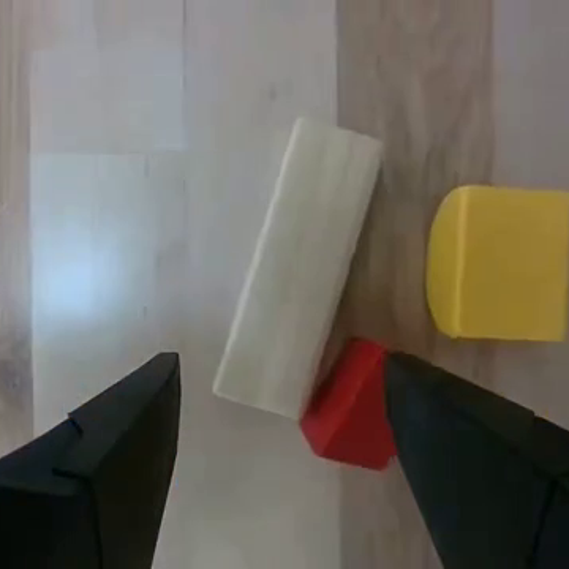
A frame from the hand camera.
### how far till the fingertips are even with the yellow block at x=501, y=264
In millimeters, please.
Roughly 27 mm ahead of the tips.

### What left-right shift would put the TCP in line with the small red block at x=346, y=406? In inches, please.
It comes to 0.7 in right.

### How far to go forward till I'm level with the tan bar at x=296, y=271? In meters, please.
It's 0.030 m.

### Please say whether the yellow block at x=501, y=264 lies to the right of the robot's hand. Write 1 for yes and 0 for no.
1

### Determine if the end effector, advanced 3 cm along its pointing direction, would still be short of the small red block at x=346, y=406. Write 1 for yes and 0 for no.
0

